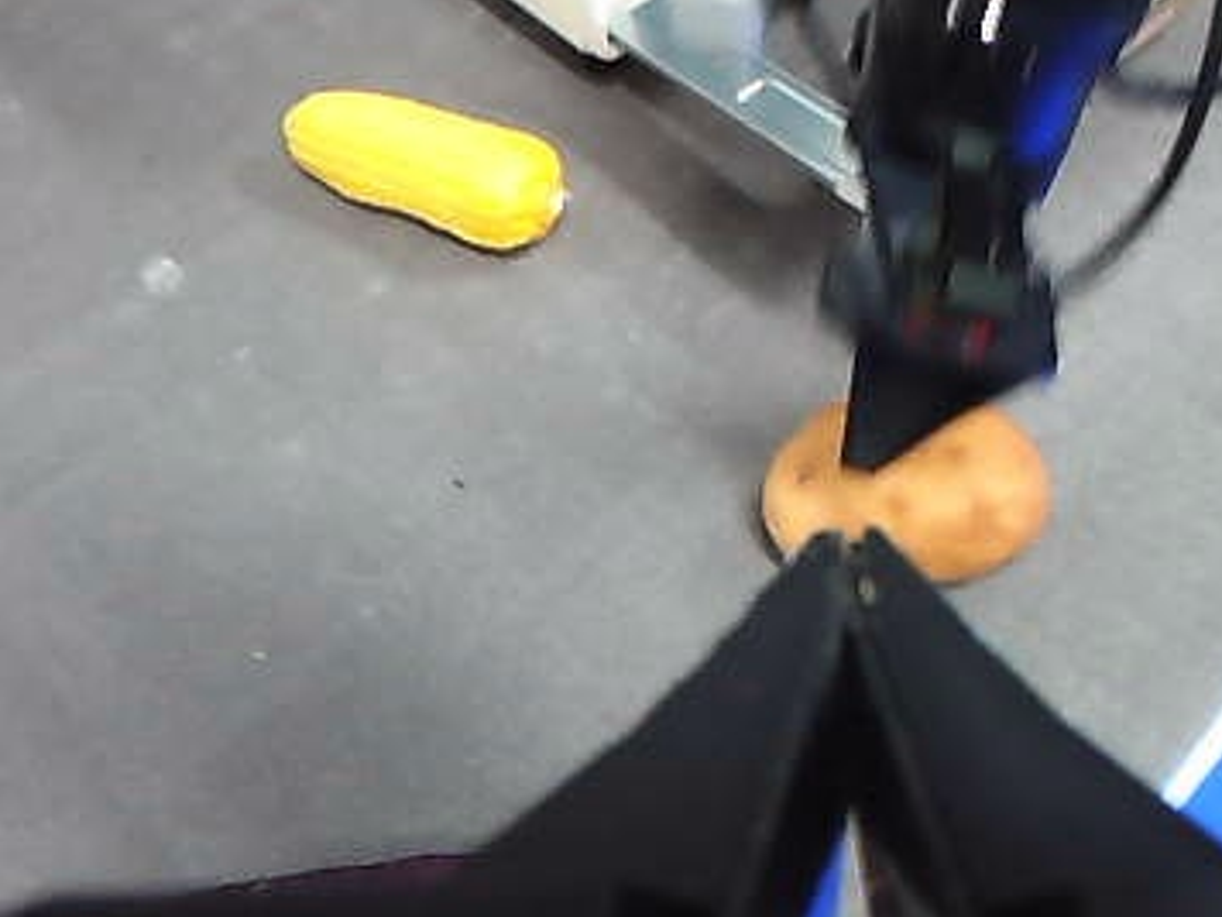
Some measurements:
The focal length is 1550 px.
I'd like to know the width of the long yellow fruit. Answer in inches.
Roughly 1.7 inches
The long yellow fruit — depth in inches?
Roughly 23.8 inches
